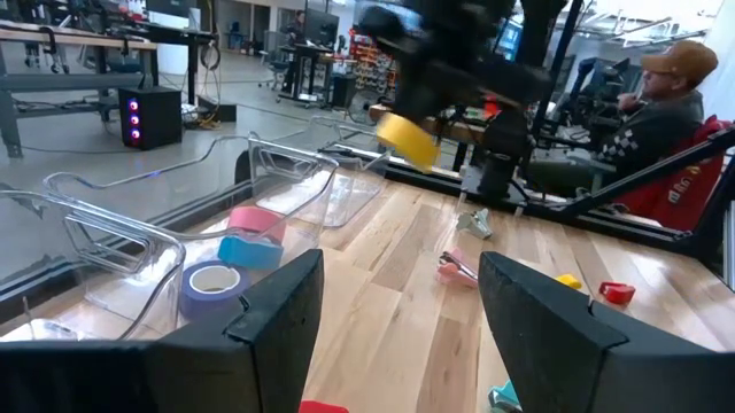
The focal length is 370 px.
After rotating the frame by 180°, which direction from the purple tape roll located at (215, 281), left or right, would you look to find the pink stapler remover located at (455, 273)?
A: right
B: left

B

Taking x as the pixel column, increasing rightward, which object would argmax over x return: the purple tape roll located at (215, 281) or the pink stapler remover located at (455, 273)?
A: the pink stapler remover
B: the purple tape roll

A

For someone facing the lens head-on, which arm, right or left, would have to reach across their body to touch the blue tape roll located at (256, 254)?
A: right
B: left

B

